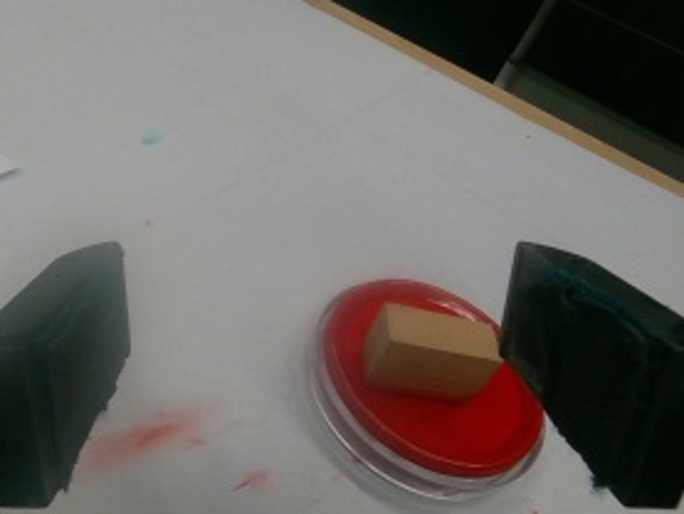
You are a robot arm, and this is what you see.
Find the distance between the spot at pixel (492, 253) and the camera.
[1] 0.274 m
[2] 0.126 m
[1] 0.274 m
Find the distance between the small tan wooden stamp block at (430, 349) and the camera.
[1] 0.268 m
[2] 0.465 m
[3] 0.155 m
[3] 0.155 m
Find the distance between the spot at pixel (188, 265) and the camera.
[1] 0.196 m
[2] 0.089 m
[1] 0.196 m
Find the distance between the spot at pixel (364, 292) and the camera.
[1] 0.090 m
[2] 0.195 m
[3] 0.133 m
[2] 0.195 m
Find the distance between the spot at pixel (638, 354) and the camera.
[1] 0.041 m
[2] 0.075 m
[2] 0.075 m
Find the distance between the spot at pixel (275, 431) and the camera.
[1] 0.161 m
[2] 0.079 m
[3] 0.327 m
[1] 0.161 m
